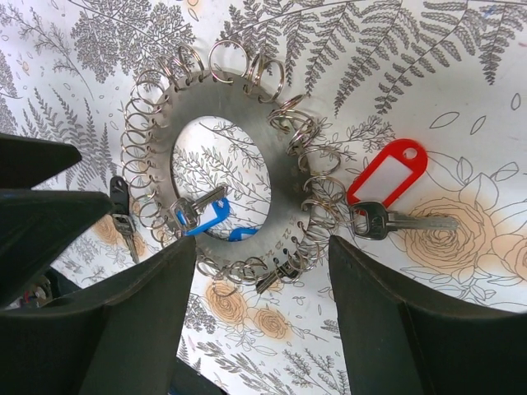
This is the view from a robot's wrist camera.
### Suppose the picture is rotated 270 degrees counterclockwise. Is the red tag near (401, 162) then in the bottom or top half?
bottom

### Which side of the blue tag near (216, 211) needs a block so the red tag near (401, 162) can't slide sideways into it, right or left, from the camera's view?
right

